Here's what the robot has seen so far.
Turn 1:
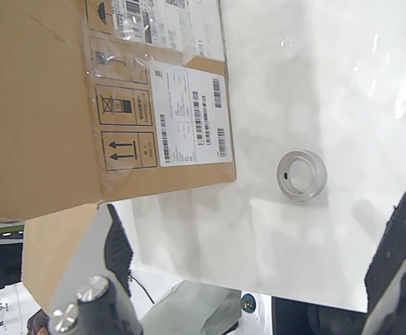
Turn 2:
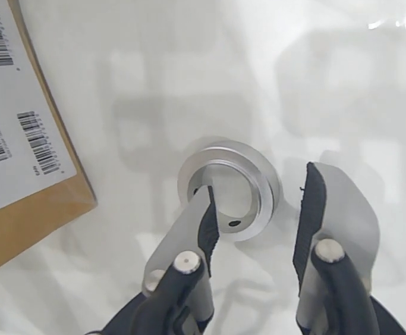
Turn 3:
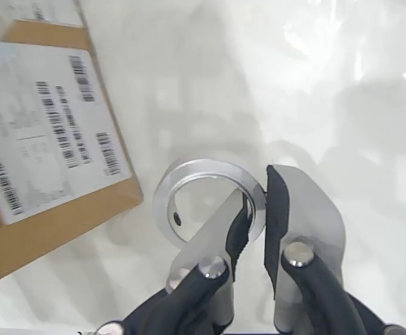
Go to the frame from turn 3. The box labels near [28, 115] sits 19.3 centimetres from the camera.
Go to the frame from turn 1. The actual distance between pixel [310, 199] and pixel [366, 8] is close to 17.4 centimetres.
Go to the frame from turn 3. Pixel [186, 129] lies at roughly 22.1 centimetres from the camera.
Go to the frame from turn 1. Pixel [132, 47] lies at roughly 27.1 centimetres from the camera.
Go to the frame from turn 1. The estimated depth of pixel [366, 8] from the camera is 21.5 centimetres.
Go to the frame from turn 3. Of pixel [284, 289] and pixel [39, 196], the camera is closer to pixel [284, 289].
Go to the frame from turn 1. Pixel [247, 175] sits 34.0 centimetres from the camera.
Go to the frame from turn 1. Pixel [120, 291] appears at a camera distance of 8.6 centimetres.
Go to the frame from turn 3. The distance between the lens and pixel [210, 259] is 8.6 centimetres.
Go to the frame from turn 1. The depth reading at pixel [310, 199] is 27.1 centimetres.
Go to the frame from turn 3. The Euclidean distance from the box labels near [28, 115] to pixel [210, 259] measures 16.1 centimetres.
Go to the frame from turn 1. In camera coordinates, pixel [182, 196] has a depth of 45.5 centimetres.
